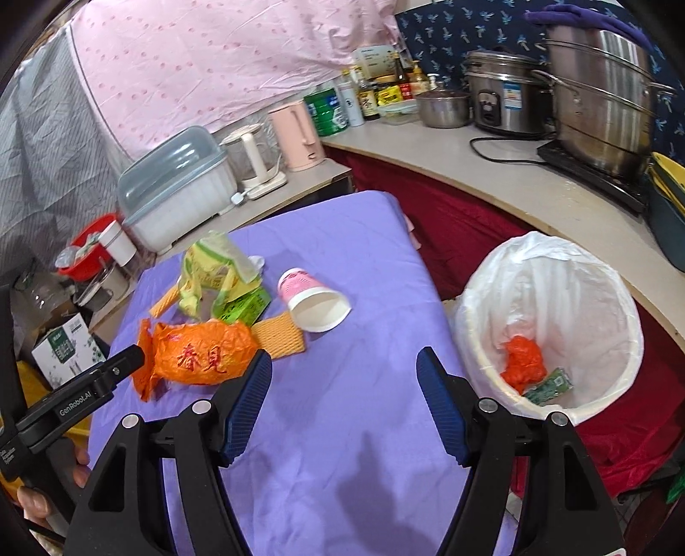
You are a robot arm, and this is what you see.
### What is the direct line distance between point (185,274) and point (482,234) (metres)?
0.62 metres

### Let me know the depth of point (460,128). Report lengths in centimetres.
66 centimetres

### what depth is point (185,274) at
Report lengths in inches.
14 inches

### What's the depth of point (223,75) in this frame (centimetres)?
64 centimetres

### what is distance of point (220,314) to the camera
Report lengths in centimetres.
35 centimetres

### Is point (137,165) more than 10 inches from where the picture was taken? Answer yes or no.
yes

